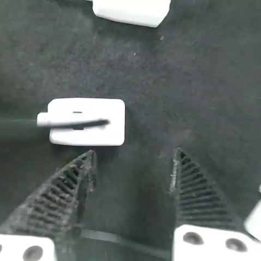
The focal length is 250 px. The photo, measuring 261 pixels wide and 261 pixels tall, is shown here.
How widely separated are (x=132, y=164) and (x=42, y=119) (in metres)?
0.072

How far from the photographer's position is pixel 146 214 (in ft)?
0.612

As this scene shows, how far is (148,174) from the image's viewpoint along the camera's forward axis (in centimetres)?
18.6

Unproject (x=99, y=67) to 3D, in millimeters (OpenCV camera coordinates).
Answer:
(-23, -46, 179)

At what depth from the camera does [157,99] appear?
18.7cm

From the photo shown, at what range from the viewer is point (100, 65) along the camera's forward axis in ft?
0.588

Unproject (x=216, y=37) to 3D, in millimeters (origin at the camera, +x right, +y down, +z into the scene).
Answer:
(66, -72, 194)

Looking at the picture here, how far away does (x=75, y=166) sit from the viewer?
11.4 cm

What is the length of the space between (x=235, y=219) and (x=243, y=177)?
0.123 m

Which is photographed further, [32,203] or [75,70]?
[75,70]

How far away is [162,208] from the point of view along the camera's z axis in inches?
7.42

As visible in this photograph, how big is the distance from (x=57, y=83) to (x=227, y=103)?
130 mm

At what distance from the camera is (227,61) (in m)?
0.195

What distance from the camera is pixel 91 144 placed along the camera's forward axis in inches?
6.48

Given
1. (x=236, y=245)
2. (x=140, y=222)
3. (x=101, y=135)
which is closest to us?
(x=236, y=245)

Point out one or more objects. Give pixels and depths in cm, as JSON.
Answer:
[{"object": "white plug", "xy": [87, 122], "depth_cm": 16.3}, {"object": "white block", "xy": [96, 136], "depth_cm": 16.4}, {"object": "black cloth", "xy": [208, 71], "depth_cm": 19.3}]
